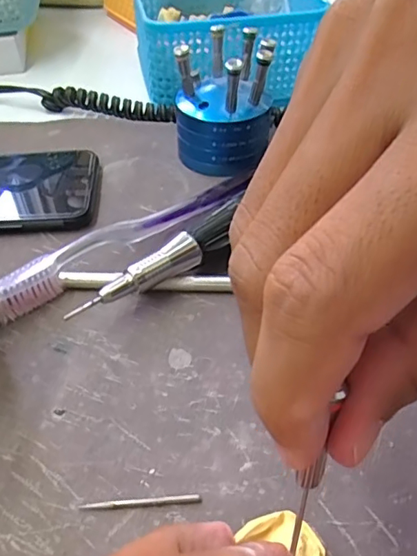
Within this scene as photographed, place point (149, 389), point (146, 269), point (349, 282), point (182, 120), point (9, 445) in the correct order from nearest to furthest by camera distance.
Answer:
1. point (349, 282)
2. point (9, 445)
3. point (149, 389)
4. point (146, 269)
5. point (182, 120)

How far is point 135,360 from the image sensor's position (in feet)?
0.739

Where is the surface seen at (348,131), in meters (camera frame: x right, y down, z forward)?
(0.024, -0.025, 0.093)

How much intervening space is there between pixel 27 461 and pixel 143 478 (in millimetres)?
45

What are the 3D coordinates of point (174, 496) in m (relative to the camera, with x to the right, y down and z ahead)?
(-0.012, 0.078, 0.178)

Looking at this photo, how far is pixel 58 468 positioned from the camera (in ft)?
0.614

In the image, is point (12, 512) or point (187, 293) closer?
point (12, 512)

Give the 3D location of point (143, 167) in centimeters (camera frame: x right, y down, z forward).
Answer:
(-4.3, -7.1, 34.1)

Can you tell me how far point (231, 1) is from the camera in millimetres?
470

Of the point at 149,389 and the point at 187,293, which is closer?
the point at 149,389

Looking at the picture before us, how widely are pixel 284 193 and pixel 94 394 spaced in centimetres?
14.5

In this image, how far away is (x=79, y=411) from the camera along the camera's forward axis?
20.6 centimetres

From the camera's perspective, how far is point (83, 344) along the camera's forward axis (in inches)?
9.16

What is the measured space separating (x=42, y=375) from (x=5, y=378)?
0.63 inches

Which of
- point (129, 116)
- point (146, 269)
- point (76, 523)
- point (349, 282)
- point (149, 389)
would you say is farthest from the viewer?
point (129, 116)

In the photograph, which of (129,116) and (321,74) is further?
(129,116)

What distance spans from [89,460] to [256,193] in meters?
0.128

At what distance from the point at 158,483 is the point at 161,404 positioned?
0.034m

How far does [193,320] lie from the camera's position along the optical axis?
244mm

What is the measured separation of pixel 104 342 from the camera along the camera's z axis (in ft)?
0.764

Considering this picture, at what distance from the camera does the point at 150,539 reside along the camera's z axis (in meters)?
0.135

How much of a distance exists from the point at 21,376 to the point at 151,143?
0.201 metres

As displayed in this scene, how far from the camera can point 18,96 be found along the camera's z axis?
40.6 centimetres
